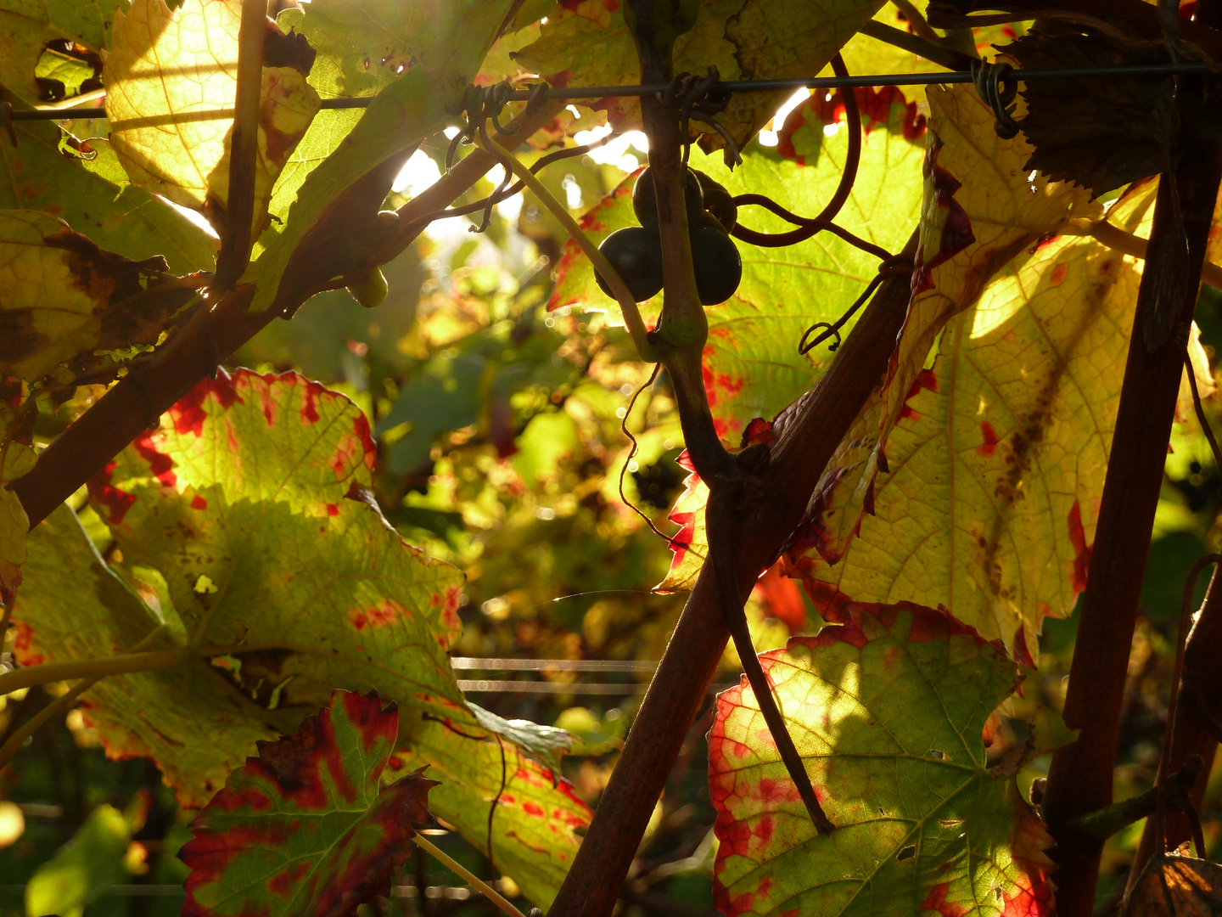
### Could a parallel gripper set to 20 millimetres close around the thick brown stem at (214,344)? Reply YES or NO.
YES.

### Tell me how wide the grape leaf at (260,591) is. Give it in mm. No need to be exact. Just the number.
112

### How far from the thick brown stem at (214,344) is the yellow-green leaf at (993,452) (mm)? No need to be exact. Just the number.
196

### Given the yellow-green leaf at (993,452) and the metal wire loop at (997,94), return the one closer to the camera.
metal wire loop

### What is the maximum extent of the metal wire loop at (997,94) (mm)? No need to be exact. Just the number.
17

